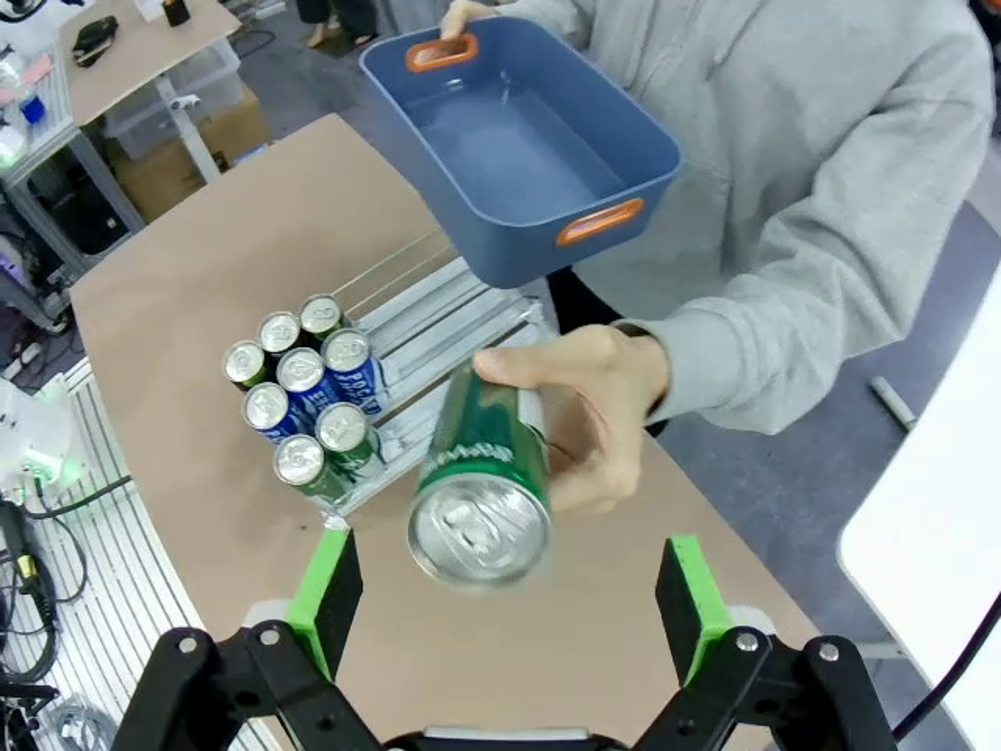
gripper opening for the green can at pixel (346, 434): 0.050 metres
